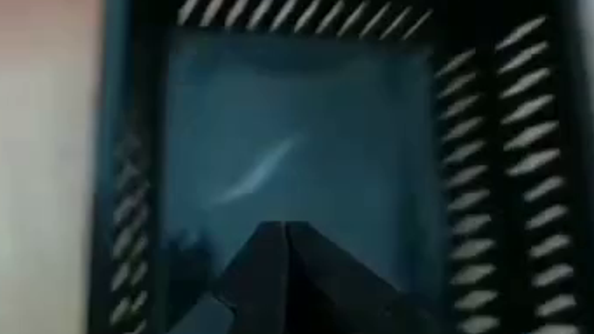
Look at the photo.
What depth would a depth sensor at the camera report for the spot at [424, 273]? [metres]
0.166
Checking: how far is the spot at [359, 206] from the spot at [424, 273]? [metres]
0.026
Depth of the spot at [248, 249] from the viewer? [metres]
0.090
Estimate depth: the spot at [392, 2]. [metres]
0.159
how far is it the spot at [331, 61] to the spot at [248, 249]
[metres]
0.093
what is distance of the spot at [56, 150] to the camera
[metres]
0.148
